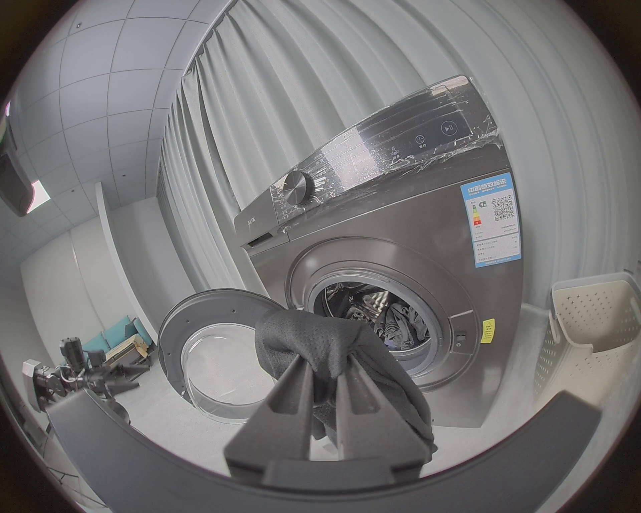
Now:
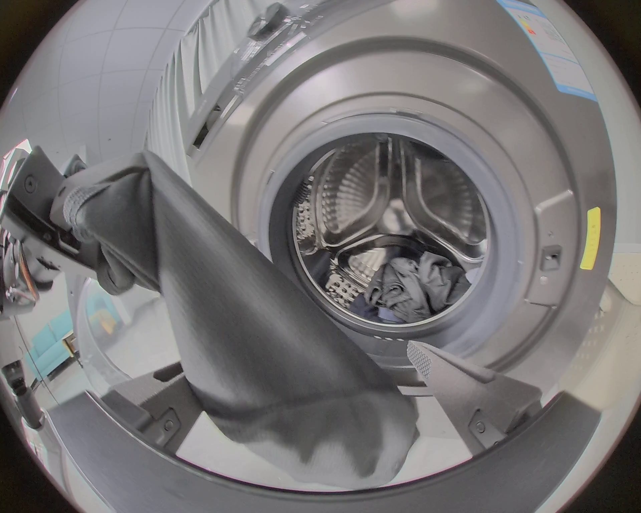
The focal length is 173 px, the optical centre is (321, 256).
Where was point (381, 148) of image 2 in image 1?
hidden
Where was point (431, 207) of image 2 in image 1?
hidden
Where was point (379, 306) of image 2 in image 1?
[384, 337]
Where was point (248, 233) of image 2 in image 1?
[298, 306]
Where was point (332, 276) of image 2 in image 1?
[351, 308]
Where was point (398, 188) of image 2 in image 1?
hidden
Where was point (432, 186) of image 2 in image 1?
hidden
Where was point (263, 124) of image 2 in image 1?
[305, 257]
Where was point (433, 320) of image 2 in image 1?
[413, 349]
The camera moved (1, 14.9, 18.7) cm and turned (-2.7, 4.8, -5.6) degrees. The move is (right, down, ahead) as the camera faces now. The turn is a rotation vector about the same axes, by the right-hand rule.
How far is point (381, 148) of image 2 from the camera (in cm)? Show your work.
In image 1: hidden, so can't triangulate
Depth by eye ≈ 37.5 cm
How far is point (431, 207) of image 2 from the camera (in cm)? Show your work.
In image 1: hidden, so can't triangulate
Depth by eye ≈ 35.7 cm
